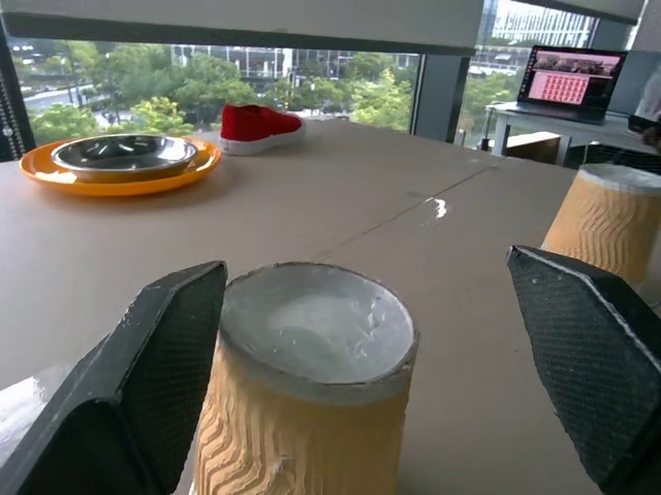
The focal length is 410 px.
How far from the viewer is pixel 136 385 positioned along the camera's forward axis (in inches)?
2.39

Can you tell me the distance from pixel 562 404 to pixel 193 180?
434mm

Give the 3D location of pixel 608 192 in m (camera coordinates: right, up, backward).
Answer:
(0.170, 0.034, -0.247)

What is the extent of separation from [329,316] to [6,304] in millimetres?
257

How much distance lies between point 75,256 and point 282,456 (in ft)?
0.958

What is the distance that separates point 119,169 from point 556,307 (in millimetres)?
427

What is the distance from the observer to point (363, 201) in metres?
0.448

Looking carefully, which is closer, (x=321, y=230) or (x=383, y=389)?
(x=383, y=389)

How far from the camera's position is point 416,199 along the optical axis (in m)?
0.462

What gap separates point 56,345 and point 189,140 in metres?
0.340

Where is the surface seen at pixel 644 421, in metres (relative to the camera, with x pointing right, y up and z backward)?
(0.047, -0.026, -0.060)

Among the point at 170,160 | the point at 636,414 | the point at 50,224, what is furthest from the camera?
the point at 170,160

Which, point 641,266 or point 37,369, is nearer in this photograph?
point 37,369

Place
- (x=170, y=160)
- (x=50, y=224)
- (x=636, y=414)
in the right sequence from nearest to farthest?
(x=636, y=414) → (x=50, y=224) → (x=170, y=160)

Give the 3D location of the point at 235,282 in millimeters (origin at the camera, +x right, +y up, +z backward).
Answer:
(-28, -10, -121)

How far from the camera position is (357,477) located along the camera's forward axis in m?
0.103

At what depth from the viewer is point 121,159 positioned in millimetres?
469

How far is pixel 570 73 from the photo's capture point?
144.6cm

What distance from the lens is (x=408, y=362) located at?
0.337 ft

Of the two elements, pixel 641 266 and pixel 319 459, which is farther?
pixel 641 266

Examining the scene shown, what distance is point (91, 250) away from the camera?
1.068ft

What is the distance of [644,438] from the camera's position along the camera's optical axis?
61 mm

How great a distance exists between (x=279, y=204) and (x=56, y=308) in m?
0.223
